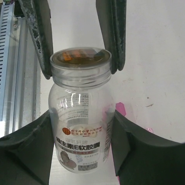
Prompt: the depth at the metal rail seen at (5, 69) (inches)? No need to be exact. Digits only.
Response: 14

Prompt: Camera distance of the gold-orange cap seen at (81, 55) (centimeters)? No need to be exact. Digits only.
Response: 9

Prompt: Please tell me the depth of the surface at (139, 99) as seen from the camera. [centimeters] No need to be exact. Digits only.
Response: 32

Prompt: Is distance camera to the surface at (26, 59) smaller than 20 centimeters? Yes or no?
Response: no

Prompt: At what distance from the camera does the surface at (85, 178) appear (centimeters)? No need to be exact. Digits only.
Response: 28

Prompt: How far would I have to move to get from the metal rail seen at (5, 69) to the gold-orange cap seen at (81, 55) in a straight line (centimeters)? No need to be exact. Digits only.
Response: 34

